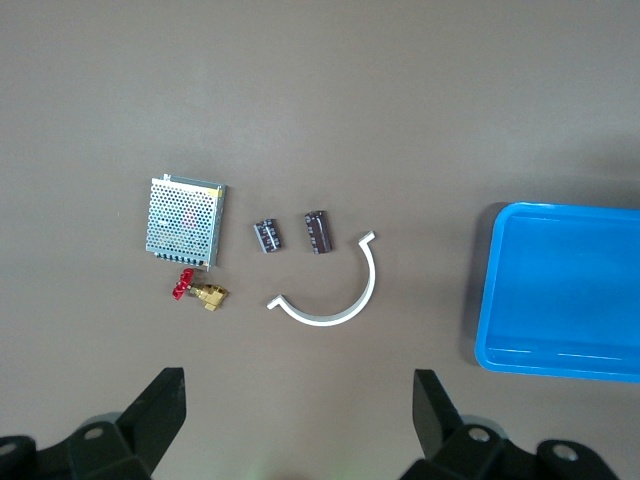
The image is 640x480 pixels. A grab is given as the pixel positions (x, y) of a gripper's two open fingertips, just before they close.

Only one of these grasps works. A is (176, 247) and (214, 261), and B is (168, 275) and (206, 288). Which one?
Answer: B

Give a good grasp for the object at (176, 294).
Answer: [[177, 276], [199, 285]]

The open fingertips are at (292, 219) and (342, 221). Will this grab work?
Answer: Yes

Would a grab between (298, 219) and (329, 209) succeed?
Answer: Yes

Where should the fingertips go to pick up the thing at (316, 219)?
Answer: [[304, 235], [334, 228]]

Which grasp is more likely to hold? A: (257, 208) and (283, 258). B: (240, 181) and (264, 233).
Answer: A

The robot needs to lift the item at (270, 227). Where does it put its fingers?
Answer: [[255, 239], [283, 229]]

